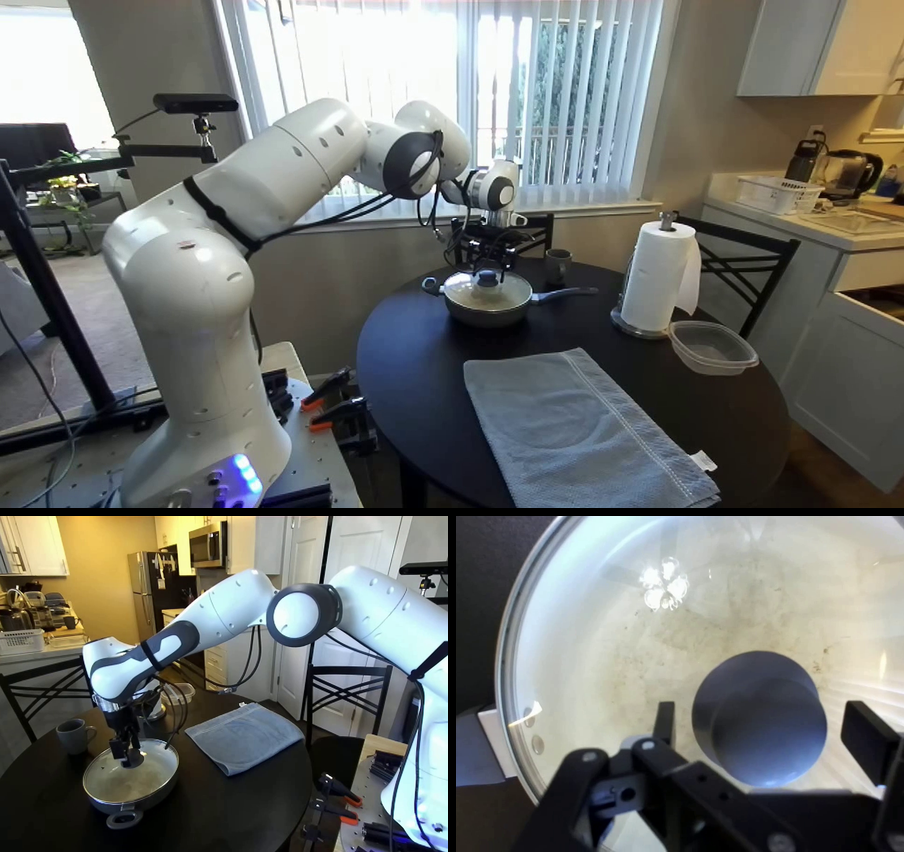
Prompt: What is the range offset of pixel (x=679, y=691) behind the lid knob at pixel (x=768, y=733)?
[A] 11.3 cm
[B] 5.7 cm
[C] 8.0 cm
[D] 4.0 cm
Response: [A]

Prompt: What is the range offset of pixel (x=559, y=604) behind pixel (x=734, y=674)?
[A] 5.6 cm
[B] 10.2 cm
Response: [A]

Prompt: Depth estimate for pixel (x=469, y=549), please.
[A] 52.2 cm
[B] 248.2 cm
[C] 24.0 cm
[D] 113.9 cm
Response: [C]

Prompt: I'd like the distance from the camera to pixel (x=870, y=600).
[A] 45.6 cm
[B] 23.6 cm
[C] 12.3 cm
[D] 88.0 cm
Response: [B]

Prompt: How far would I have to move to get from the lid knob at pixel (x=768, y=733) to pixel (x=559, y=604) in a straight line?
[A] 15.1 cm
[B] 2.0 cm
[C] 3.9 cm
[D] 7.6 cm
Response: [A]

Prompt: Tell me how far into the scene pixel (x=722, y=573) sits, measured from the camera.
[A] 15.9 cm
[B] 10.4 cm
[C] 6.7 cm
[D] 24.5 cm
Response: [D]

